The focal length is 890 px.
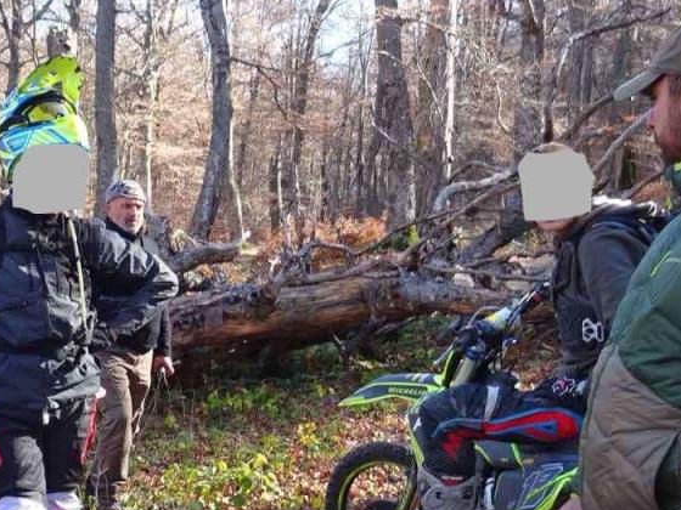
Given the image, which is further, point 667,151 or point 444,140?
point 444,140

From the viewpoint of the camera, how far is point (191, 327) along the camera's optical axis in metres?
7.66

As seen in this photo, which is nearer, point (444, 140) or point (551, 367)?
point (551, 367)

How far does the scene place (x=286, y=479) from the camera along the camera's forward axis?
5954mm

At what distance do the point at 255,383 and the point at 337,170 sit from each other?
3541cm

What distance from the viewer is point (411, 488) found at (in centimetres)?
411

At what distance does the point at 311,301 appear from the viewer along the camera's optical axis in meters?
8.16

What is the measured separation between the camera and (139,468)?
6358mm

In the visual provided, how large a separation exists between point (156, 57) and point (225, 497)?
25601 millimetres

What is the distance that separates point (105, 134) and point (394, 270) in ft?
28.4

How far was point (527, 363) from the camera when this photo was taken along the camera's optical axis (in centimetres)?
817

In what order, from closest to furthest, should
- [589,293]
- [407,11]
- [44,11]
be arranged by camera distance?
[589,293] → [407,11] → [44,11]

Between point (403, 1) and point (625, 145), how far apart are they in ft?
29.1

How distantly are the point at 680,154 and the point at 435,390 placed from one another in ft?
6.33

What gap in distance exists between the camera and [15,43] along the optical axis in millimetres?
25861

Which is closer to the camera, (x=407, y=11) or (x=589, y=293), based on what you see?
(x=589, y=293)

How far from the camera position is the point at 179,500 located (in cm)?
544

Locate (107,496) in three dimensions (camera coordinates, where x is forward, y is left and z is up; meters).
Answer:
(5.21, 1.38, -1.42)

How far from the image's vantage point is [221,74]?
1751 centimetres

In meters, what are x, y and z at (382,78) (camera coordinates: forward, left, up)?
(16.64, -0.75, 3.31)

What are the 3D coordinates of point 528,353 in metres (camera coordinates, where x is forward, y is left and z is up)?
(8.36, -1.65, -0.88)

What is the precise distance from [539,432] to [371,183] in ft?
112

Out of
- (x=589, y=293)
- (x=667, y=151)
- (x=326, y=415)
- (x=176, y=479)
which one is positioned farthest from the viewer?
(x=326, y=415)
